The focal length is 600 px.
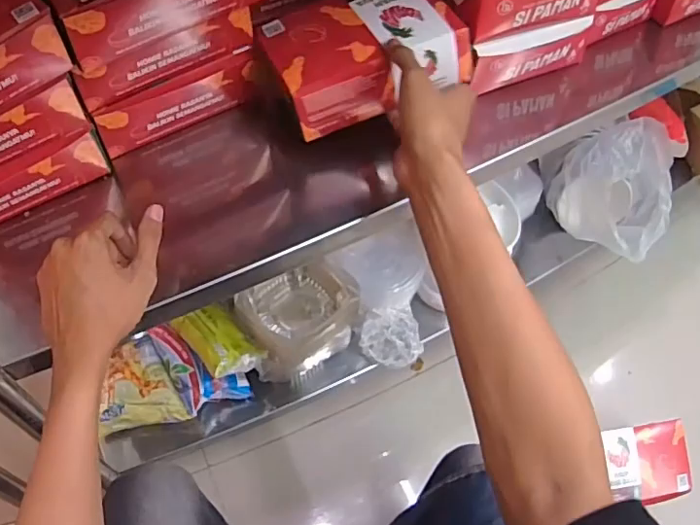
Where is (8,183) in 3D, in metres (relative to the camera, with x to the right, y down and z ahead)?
(-0.296, -0.070, 0.462)

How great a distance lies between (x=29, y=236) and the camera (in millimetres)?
521

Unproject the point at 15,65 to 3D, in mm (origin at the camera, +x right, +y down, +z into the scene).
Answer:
(-242, -149, 378)

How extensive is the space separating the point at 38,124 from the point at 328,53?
25.5 cm

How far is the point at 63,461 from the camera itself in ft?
1.132

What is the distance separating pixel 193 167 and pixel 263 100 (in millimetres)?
102

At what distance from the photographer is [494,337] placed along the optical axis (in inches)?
14.99

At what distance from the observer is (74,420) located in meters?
0.370

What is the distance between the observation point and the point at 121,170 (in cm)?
55.7

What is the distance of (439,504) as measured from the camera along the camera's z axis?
614mm

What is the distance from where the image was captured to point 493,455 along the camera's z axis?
379mm

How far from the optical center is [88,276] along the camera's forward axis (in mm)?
404

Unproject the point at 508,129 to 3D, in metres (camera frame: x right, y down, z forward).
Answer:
(0.187, -0.145, 0.659)

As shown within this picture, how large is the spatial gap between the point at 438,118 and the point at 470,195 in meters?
0.065

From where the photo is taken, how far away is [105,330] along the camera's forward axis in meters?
0.407
